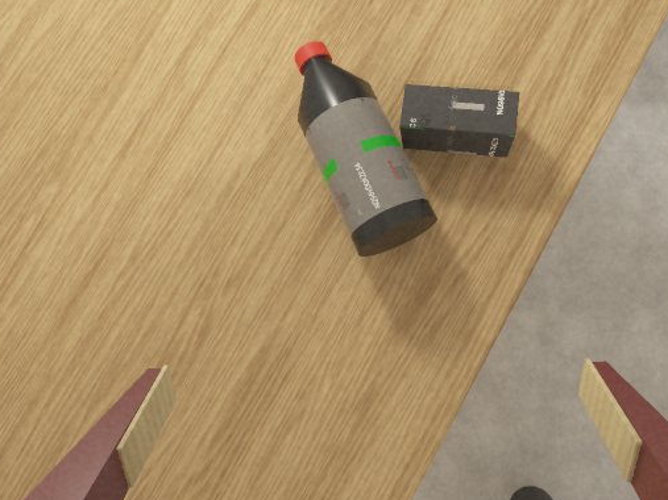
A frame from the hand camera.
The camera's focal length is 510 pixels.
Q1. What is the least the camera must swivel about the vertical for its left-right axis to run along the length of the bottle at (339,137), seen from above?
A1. Roughly 66°.

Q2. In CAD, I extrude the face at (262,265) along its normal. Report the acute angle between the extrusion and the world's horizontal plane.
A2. Roughly 90°.

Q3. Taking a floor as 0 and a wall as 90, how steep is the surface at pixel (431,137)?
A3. Roughly 90°.

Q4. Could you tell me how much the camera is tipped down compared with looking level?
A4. Roughly 75°.

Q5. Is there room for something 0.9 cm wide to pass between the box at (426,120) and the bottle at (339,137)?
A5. No.

